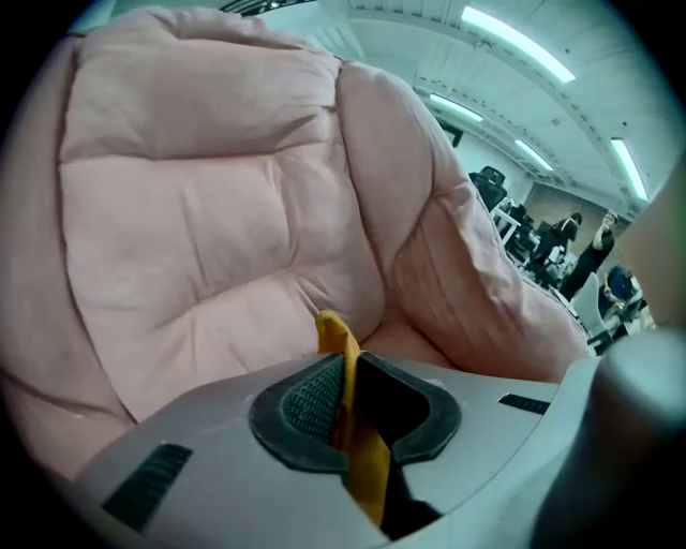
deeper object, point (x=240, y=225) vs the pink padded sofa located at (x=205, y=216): point (x=240, y=225)
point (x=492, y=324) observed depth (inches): 6
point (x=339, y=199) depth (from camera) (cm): 21
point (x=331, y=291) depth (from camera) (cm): 21
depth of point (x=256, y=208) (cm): 15
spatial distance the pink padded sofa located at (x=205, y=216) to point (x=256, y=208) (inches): 2
